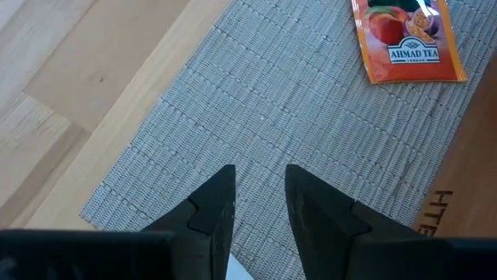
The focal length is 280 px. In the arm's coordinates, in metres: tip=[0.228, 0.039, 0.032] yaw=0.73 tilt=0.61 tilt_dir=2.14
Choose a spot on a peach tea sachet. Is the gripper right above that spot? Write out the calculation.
Peach tea sachet: pixel (403, 29)
Where the gripper would land: (237, 184)
Offset right in the picture ≈ 0.108 m
Offset up in the picture ≈ 0.098 m
Picture right, in the arm's axes = (cos(yaw), sin(yaw)) = (cos(0.73), sin(0.73)) = (0.745, 0.667)
Picture up, in the arm's axes = (-sin(yaw), cos(yaw)) = (-0.667, 0.745)
Move = offset right · picture right + offset up · picture up = 0.108 · (0.745, 0.667) + 0.098 · (-0.667, 0.745) = (0.015, 0.145) m
Goal = tip + move = (0.228, 0.039) + (0.015, 0.145) = (0.243, 0.184) m
Length of the move = √(0.015² + 0.145²) = 0.146 m
Lined up (within 0.02 m)? 0.146 ≥ 0.02, so no
